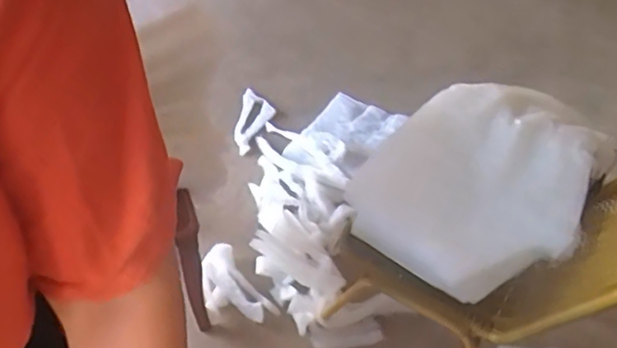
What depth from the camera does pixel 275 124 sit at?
1790mm

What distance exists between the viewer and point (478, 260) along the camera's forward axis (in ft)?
3.12

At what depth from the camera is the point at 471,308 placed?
1.03 metres

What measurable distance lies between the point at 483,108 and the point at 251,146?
0.78 meters

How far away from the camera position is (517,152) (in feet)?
3.48

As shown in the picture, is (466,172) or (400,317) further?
(400,317)

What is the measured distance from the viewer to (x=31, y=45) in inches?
8.06

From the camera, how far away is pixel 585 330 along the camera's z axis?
1.35 metres

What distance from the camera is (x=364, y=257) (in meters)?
1.10

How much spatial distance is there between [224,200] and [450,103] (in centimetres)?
72.3

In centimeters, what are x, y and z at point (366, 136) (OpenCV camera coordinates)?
(16.6, -10.9, 174.6)

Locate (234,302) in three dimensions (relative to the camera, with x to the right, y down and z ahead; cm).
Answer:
(-17.2, 29.6, 136.1)

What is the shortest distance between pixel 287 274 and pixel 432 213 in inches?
17.83

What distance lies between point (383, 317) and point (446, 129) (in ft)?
1.60

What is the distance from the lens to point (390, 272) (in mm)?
1102

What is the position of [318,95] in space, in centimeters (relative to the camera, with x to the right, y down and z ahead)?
(2.9, -24.8, 187.7)

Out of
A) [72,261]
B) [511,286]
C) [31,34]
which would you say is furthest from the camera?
[511,286]

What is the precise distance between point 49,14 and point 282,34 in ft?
6.33

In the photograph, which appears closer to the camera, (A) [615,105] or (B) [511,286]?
(B) [511,286]

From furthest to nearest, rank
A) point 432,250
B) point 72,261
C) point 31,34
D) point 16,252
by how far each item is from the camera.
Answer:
1. point 432,250
2. point 72,261
3. point 16,252
4. point 31,34

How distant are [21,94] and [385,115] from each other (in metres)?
1.62

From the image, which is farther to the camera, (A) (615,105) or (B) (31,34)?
(A) (615,105)

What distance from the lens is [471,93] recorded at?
1.15 m
